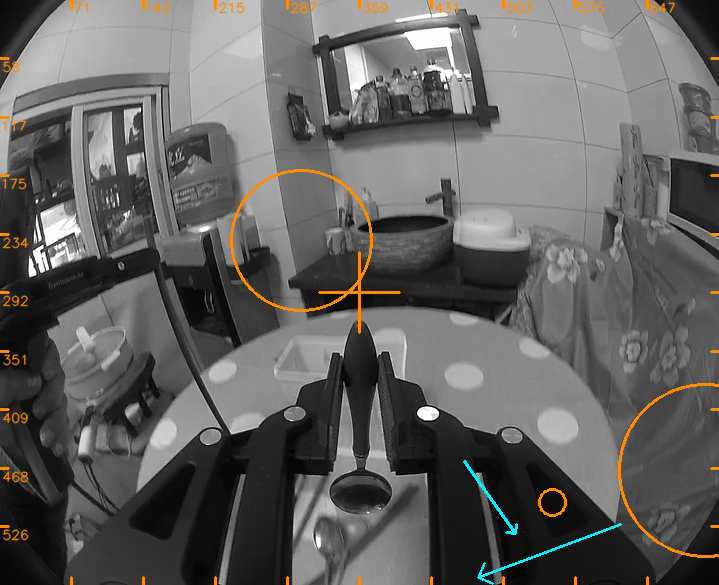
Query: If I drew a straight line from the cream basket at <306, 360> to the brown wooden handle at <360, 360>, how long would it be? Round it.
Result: roughly 25cm
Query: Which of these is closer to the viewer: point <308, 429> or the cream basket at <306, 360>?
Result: Should be point <308, 429>.
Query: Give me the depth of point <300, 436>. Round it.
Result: Around 7cm.
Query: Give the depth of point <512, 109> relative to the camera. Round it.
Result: Around 83cm.
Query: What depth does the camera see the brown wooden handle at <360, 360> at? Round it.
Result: I'd say 11cm.
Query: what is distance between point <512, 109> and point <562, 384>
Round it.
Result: 105cm
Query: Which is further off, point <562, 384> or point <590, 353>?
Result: Point <590, 353>.
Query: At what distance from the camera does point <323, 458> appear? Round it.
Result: Roughly 6cm from the viewpoint.
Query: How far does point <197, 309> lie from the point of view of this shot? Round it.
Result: Roughly 105cm.
